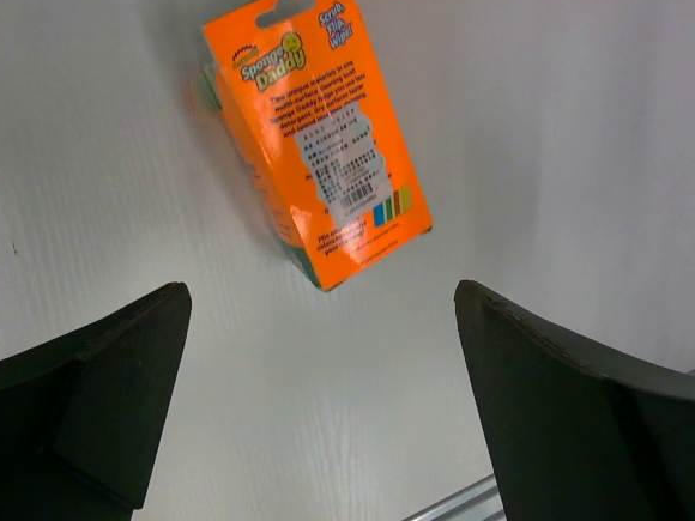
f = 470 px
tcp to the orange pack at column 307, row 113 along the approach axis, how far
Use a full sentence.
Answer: The approach depth from the fingertips to the orange pack at column 307, row 113 is about 8.7cm.
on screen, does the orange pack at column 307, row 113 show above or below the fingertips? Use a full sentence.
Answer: The orange pack at column 307, row 113 appears above the fingertips in the shot.
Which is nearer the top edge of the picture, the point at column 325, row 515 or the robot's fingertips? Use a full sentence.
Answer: The robot's fingertips are closer to the top edge than the point at column 325, row 515.
